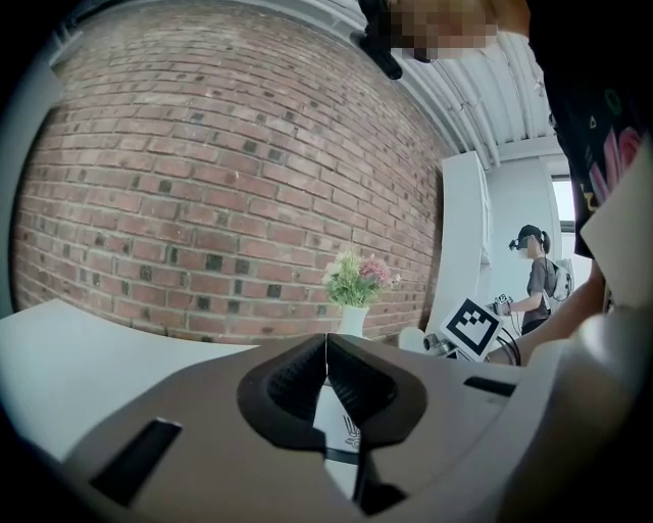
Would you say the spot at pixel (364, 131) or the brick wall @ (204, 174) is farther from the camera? the spot at pixel (364, 131)
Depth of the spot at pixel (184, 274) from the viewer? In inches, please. approximately 12.9 inches
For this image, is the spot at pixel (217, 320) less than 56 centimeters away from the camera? yes
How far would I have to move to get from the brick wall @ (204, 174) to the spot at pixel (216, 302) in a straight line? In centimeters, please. approximately 36.5 centimeters
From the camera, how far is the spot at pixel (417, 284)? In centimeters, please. approximately 89.7 centimeters
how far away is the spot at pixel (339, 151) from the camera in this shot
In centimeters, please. approximately 54.0 centimeters
